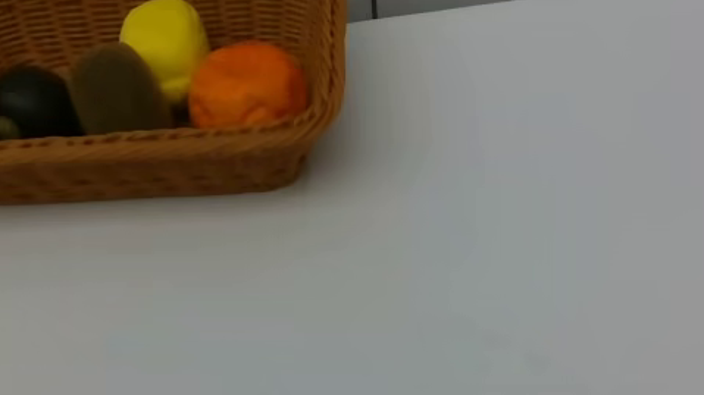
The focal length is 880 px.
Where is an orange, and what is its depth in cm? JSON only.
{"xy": [250, 81], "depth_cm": 51.7}
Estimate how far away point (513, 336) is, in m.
0.451
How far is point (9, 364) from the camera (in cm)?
48.1
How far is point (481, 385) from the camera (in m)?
0.435
